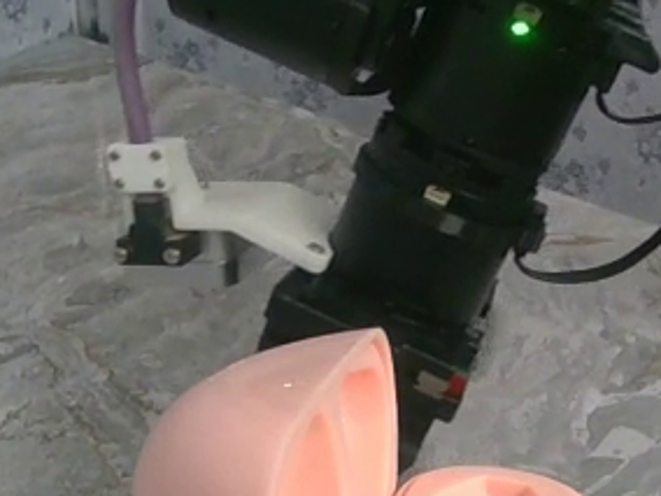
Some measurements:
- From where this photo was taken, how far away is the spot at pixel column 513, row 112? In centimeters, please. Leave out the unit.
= 26.6
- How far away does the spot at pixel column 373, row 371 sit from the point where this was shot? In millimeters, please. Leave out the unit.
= 92
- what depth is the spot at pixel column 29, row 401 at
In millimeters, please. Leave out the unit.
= 424
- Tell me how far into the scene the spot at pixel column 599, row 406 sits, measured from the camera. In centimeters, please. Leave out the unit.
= 45.2
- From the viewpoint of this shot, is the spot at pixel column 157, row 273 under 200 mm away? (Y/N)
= N.
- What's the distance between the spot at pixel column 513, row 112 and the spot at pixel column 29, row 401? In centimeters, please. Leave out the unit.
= 26.8
